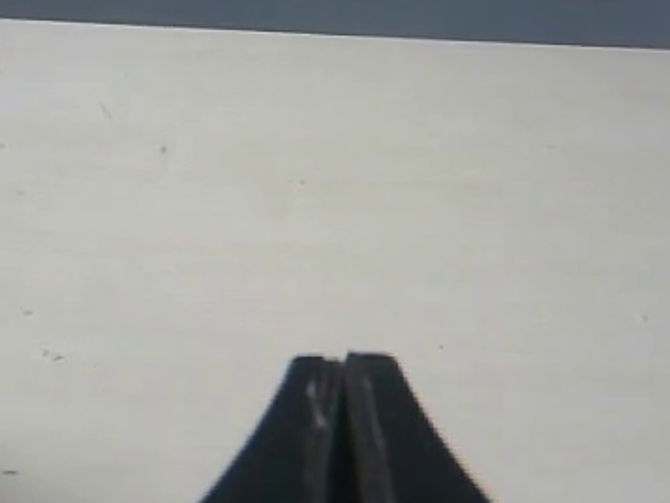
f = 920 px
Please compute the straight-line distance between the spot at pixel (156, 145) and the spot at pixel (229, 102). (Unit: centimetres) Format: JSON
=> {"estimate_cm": 7.0}
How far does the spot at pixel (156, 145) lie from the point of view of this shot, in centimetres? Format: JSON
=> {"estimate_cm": 53.1}
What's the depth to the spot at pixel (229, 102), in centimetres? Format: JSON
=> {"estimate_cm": 58.0}
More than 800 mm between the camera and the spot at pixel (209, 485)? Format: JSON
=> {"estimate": false}
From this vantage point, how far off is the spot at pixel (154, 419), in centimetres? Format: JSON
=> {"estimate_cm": 36.4}
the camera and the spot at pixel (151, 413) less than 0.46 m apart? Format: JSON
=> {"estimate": true}
